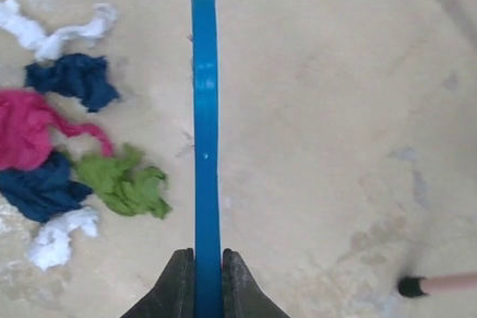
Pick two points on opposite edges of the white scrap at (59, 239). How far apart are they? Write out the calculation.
Actual size ≈ 5.5 cm
Opposite edges: (33, 263), (93, 209)
Apparent size = √((93 - 33)² + (263 - 209)²) = 81 px
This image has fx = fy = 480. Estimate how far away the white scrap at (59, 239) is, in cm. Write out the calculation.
Depth = focal length × actual size / apparent size = 480 × 5.5 / 81 = 32.6 cm
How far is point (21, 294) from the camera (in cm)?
33.9
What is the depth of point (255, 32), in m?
0.332
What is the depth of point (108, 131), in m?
0.323
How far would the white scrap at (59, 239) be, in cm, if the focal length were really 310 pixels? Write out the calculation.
Depth = focal length × actual size / apparent size = 310 × 5.5 / 81 = 21.0 cm
